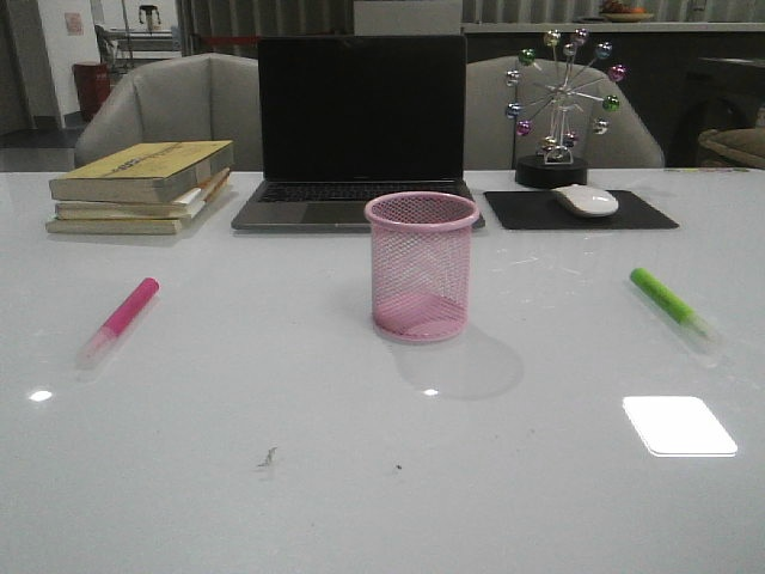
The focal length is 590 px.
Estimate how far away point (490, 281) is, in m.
0.57
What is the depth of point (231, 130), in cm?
123.3
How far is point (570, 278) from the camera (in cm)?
57.8
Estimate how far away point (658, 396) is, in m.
0.40
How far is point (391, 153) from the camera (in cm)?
87.7
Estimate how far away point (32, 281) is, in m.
0.58
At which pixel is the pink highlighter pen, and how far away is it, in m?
(124, 317), 0.481 m
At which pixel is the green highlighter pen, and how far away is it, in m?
(643, 280), 0.535 m
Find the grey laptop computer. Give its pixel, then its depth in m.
(349, 122), 0.869 m
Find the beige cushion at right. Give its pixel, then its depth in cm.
(720, 148), 164.3 cm
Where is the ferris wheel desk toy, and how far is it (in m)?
(554, 168), 0.868 m
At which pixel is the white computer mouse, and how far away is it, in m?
(586, 200), 0.733 m
